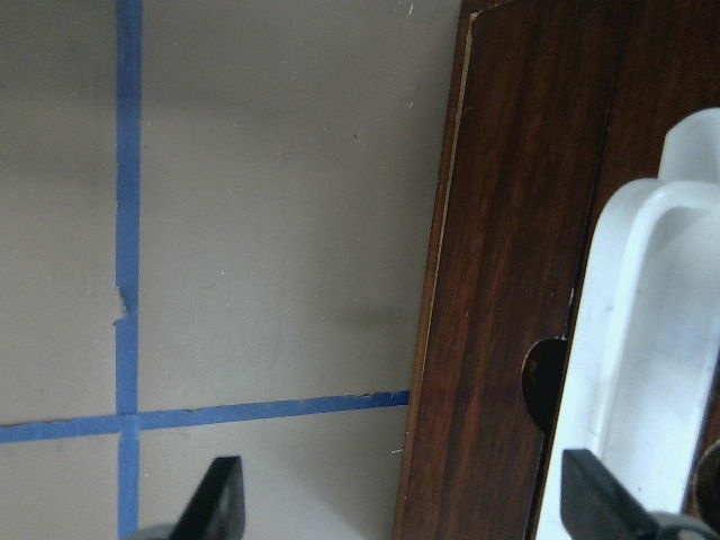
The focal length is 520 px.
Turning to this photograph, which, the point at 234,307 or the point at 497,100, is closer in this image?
the point at 497,100

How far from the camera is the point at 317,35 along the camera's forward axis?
255mm

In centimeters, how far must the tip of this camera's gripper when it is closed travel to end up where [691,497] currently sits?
9.1

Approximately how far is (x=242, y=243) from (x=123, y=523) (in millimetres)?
161

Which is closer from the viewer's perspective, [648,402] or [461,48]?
[648,402]

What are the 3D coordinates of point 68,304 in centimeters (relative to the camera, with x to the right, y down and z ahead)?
(-13.7, 1.7, 23.9)

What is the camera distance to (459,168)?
27.7cm

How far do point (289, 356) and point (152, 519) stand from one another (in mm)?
112

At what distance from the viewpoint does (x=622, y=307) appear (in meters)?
0.160

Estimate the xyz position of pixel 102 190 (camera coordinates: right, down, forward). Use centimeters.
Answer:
(-11.9, -3.4, 23.4)

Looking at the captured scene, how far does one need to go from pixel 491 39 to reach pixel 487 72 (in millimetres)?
16

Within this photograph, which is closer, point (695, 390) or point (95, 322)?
point (695, 390)

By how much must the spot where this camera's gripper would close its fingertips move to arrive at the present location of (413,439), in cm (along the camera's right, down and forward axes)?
(1.8, 4.5, 15.6)

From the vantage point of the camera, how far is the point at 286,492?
30.5 cm

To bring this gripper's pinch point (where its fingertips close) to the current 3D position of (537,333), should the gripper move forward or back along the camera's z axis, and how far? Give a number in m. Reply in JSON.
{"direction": "forward", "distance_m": 0.063}

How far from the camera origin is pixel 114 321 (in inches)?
9.78

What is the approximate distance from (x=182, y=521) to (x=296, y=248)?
17.7 cm

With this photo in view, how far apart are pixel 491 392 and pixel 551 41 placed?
0.158 metres

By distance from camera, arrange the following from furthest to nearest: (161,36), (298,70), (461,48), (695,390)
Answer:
1. (461,48)
2. (298,70)
3. (161,36)
4. (695,390)

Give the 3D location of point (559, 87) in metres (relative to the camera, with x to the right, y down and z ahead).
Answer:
(0.079, -0.073, 0.212)

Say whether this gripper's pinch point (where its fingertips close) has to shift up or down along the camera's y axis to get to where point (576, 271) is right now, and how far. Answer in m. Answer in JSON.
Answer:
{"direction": "up", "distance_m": 0.058}

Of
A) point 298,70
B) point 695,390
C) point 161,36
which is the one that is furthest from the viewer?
point 298,70

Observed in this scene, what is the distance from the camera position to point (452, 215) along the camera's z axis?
28.1cm

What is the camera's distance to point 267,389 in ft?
0.940

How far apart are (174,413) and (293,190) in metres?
0.131

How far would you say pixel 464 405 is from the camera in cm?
26.8

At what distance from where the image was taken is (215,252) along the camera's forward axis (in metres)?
0.260
